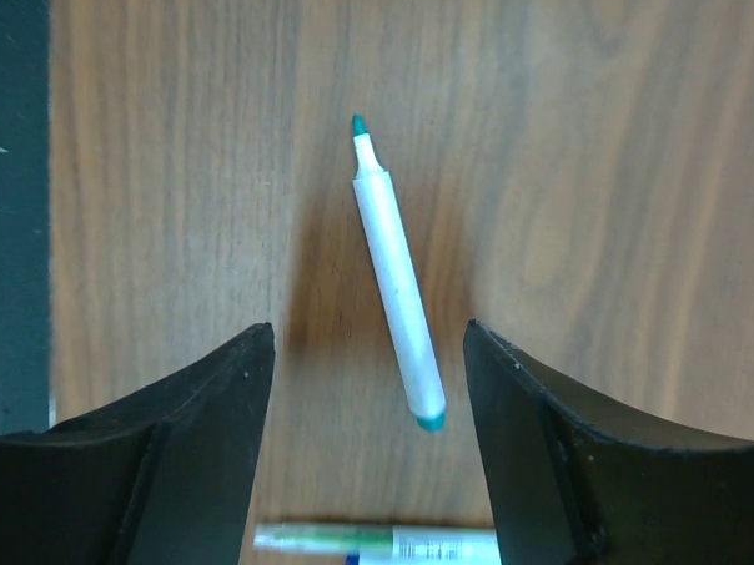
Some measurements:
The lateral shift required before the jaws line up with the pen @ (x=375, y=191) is 0.1in right.
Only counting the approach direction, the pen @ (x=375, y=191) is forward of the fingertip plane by 1.7in.
